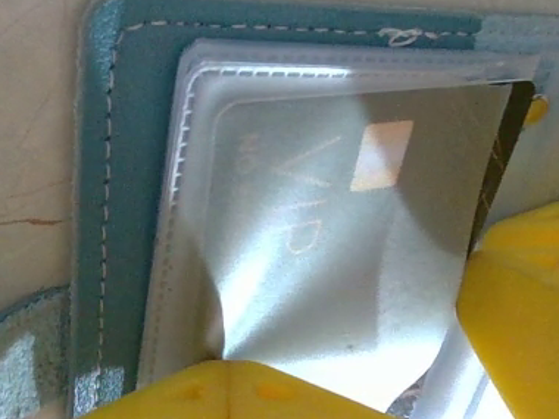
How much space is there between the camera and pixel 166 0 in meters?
0.064

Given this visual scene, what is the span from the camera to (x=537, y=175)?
0.374 feet

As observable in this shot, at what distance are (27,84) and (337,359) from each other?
7.1 centimetres

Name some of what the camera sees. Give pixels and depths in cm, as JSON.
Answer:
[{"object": "pale credit card", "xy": [350, 231], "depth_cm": 9.0}, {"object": "teal-blue bifold card holder", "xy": [119, 187], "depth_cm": 7.2}]

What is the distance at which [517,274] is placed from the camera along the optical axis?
9.5cm

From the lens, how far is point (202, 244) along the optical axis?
78 millimetres

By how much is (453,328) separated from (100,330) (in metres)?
0.071

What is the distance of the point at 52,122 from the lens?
6.6 centimetres

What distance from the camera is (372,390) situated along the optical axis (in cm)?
11.8

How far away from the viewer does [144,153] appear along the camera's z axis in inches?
2.80

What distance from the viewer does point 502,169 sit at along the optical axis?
3.94 inches

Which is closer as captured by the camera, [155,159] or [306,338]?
[155,159]

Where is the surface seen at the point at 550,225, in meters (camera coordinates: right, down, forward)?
(0.049, 0.003, 0.109)

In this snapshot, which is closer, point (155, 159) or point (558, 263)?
point (155, 159)

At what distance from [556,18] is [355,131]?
4.5 cm

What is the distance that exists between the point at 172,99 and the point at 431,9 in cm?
4.1

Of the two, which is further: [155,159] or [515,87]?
[515,87]

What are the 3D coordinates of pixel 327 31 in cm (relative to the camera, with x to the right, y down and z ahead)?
(0.6, -2.3, 7.5)
